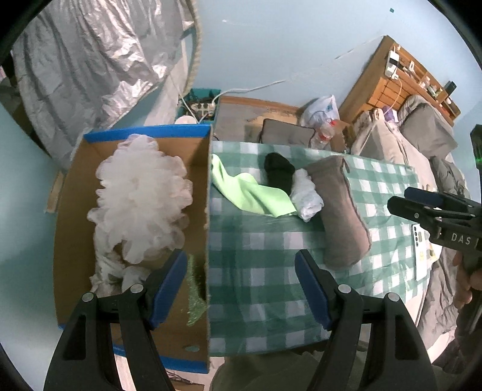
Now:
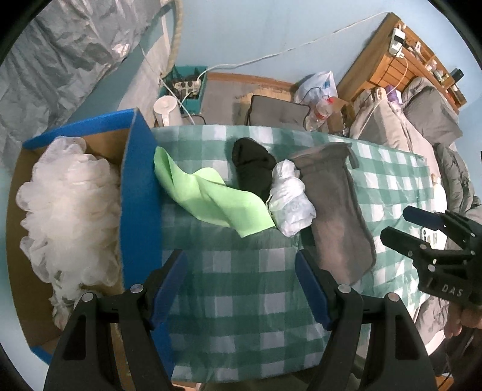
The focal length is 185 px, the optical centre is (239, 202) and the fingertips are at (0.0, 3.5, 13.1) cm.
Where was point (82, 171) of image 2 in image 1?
[163, 163]
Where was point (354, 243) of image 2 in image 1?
[353, 229]
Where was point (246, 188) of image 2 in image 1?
[276, 186]
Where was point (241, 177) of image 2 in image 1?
[271, 180]
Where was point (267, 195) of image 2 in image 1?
[290, 191]
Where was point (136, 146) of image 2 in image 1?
[209, 150]
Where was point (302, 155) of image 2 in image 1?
[313, 164]
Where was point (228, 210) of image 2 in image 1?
[265, 200]
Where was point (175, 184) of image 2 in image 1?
[224, 182]
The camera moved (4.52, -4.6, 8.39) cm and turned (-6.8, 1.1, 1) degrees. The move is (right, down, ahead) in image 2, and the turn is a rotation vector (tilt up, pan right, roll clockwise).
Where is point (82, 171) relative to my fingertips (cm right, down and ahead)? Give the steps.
In image 1: (163, 163)
Lens distortion: too large to triangulate
Depth by eye ~ 12.4 cm
Right of the camera ~ -14.6 cm
Down from the camera ~ -2.9 cm
From the fingertips = (right, down, depth) - fingertips = (-14.6, -2.9, 12.4) - (0.0, 3.5, 13.1) = (-14.6, -6.4, -0.7) cm
Between the fingers? no
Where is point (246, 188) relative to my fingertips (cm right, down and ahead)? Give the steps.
In image 1: (276, 186)
Lens distortion: small
Without the rotation = (276, 186) rotated by (6.8, -1.1, -1) degrees = (272, 163)
Disparity in x = 272 - 246 = 26 px
Pixels from centre = 272 - 239 = 33 px
Depth = (focal length * move right - pixels from centre * move ahead) / disparity = (185 * 4.52 - 33 * 8.39) / 26 = (836.2 - 276.87) / 26 = 559.33 / 26 = 21.5 cm
Right of the camera = (x - centre x) * depth / focal length = (246 - 239) * 21.5 / 185 = 0.8 cm
Down from the camera = (y - centre y) * depth / focal length = (188 - 202) * 21.5 / 185 = -1.6 cm
From the fingertips = (right, down, depth) - fingertips = (0.8, -1.6, 21.5) - (0.0, 3.5, 13.1) = (0.8, -5.1, 8.4) cm
Between the fingers? no
